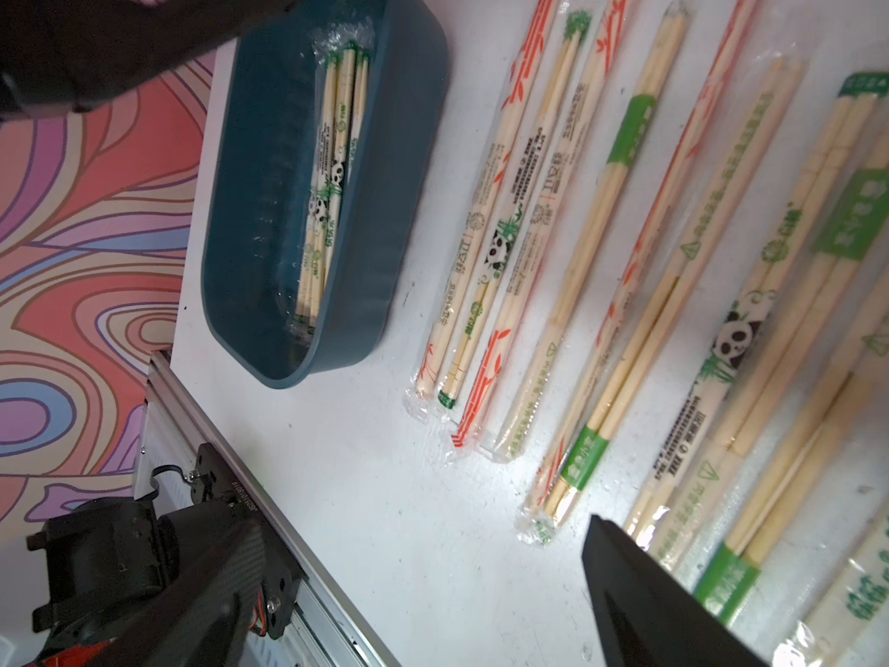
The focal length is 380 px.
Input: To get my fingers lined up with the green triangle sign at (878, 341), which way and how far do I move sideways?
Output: Should be 14.6 centimetres to the right.
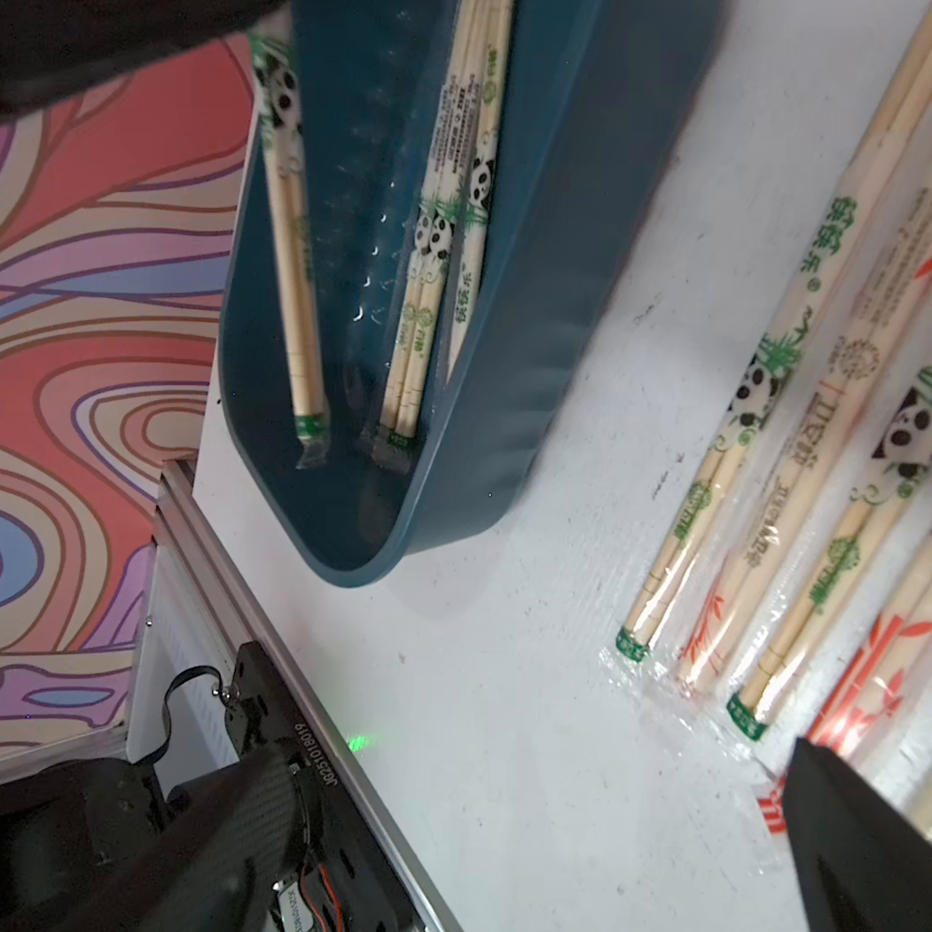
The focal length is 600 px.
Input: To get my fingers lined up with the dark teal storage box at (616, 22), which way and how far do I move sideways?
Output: Should be 1.5 centimetres to the right.
